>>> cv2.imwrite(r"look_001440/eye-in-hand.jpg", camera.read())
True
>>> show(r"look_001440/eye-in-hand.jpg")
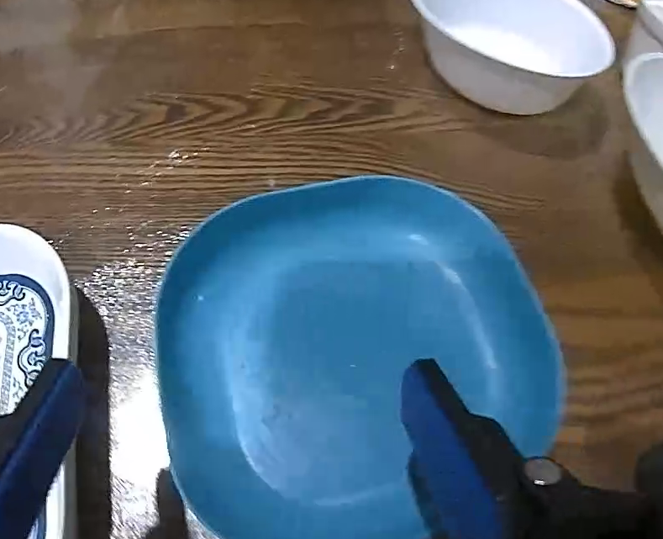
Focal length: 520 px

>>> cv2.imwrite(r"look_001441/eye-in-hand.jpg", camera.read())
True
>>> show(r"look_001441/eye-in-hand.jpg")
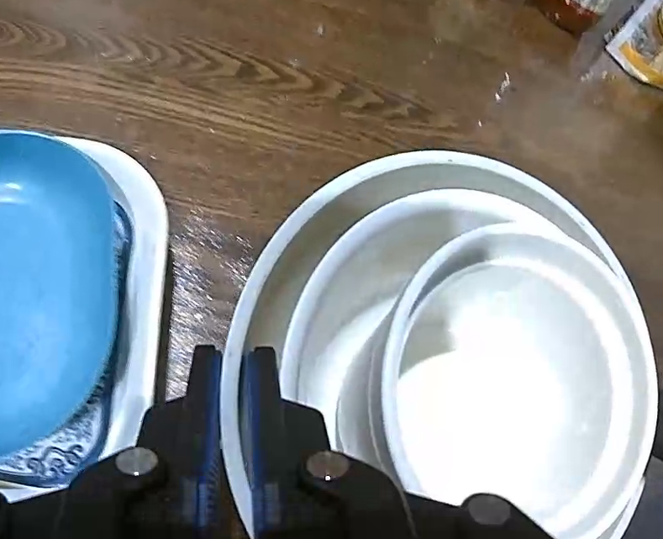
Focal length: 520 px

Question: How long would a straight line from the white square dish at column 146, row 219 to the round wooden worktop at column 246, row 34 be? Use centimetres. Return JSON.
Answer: {"estimate_cm": 15.8}

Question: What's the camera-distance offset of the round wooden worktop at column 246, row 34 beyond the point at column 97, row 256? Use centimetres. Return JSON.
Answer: {"estimate_cm": 10.7}

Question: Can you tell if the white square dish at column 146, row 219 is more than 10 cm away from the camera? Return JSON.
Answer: {"estimate": true}

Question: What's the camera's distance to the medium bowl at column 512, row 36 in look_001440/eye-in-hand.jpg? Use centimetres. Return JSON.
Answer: {"estimate_cm": 29.0}

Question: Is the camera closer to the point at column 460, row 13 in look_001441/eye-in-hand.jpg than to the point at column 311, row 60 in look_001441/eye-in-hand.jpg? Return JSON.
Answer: {"estimate": false}

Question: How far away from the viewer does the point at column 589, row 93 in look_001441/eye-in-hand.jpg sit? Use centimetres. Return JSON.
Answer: {"estimate_cm": 38.0}

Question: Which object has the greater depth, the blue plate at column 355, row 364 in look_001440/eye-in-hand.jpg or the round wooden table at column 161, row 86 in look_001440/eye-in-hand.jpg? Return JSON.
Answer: {"estimate": "round wooden table"}

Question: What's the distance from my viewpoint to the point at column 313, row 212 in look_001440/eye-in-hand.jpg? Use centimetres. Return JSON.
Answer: {"estimate_cm": 19.7}

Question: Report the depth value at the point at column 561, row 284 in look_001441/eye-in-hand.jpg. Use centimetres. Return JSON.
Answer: {"estimate_cm": 14.0}

